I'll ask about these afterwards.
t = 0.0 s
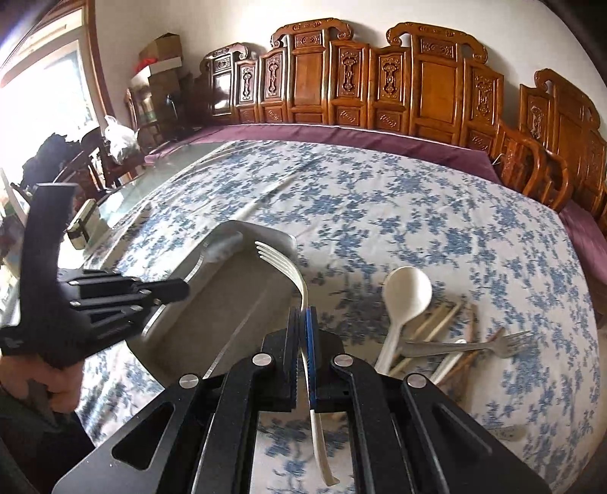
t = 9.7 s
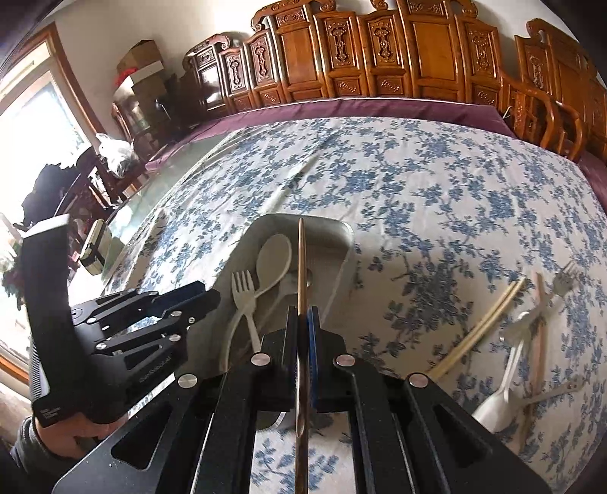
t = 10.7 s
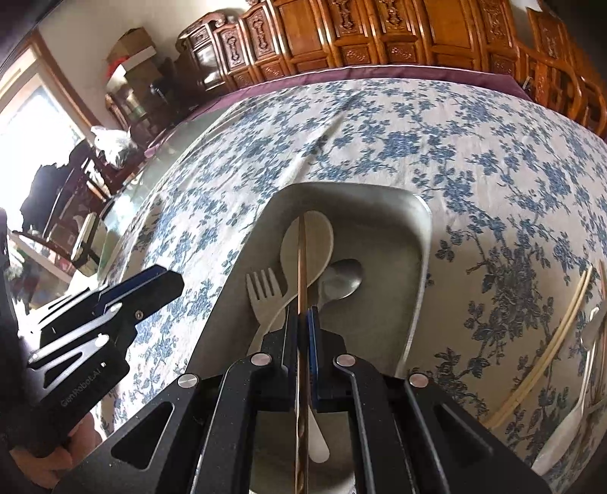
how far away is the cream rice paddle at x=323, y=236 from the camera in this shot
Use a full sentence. From the lens, the cream rice paddle at x=323, y=236 is about 17.2cm away.
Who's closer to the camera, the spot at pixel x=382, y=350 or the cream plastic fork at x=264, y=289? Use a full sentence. Looking at the spot at pixel x=382, y=350 and the cream plastic fork at x=264, y=289, the camera sits closer to the spot at pixel x=382, y=350.
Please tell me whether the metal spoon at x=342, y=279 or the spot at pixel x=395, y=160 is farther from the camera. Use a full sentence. Of the metal spoon at x=342, y=279 and the spot at pixel x=395, y=160, the more distant from the viewpoint is the spot at pixel x=395, y=160.
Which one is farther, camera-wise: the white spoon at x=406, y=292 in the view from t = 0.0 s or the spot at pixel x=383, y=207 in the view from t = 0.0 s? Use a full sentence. Of the white spoon at x=406, y=292 in the view from t = 0.0 s and the spot at pixel x=383, y=207 in the view from t = 0.0 s, the one sitting further away is the spot at pixel x=383, y=207 in the view from t = 0.0 s.
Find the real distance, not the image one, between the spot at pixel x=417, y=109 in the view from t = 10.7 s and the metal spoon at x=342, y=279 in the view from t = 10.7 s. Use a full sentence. distance from the spot at pixel x=417, y=109 in the view from t = 10.7 s to the metal spoon at x=342, y=279 in the view from t = 10.7 s is roughly 30.9cm
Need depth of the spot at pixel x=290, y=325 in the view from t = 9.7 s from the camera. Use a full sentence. The picture puts the spot at pixel x=290, y=325 in the view from t = 9.7 s at a depth of 11.0cm.
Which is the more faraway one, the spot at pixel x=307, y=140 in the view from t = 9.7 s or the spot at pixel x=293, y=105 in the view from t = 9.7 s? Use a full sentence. Of the spot at pixel x=307, y=140 in the view from t = 9.7 s and the spot at pixel x=293, y=105 in the view from t = 9.7 s, the more remote from the camera is the spot at pixel x=293, y=105 in the view from t = 9.7 s.
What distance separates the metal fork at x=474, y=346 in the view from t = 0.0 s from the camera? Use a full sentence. The distance between the lens and the metal fork at x=474, y=346 in the view from t = 0.0 s is 19.4cm.
